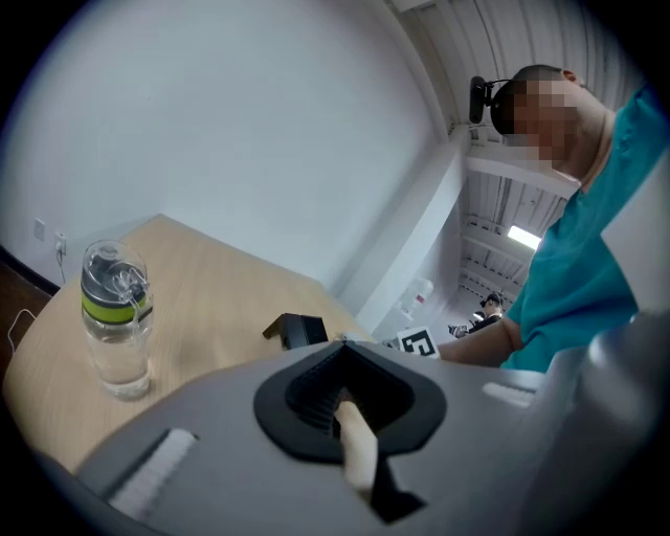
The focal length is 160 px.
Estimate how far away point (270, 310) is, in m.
0.45
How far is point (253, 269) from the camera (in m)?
0.63
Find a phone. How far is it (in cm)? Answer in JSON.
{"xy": [297, 329], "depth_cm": 30.5}
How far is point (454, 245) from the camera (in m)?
2.83
